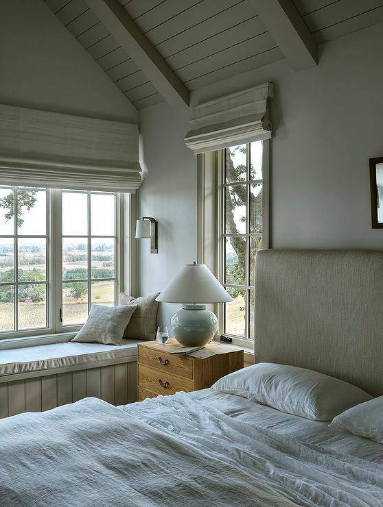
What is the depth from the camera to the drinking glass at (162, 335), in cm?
356.2
